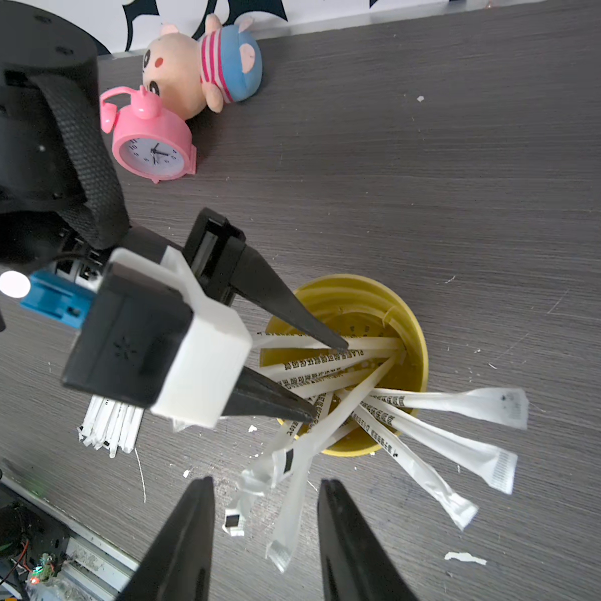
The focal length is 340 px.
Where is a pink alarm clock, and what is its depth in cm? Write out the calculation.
Pixel: (154, 148)
Edge pixels: (136, 90), (159, 181)
Span in the image = √((159 − 136)² + (181 − 90)²) = 94 px
True span ≈ 12.3 cm
Distance from the camera = focal length × true span ÷ span in the image = 340 × 12.3 ÷ 94 = 44.5 cm
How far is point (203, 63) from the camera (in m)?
0.44
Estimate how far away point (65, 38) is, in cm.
12.7
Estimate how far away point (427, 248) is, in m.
0.37
